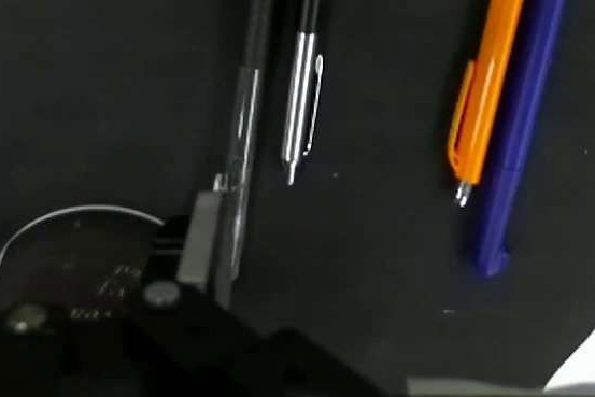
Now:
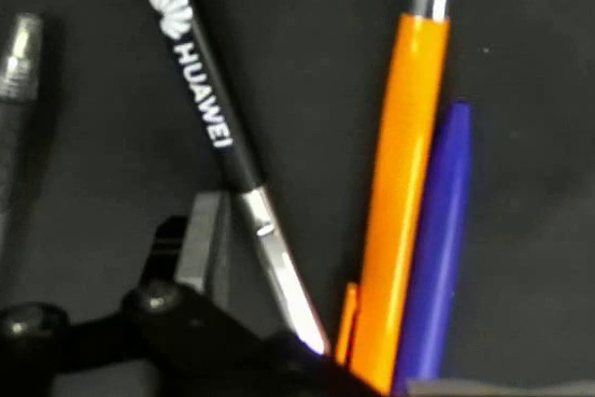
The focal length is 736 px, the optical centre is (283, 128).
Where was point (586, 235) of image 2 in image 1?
out of view
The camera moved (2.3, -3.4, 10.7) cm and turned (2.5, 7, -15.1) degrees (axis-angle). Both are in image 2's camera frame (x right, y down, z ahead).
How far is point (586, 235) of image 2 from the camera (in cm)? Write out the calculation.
Match in image 1: out of view, so can't triangulate
Estimated depth ≈ 17.3 cm
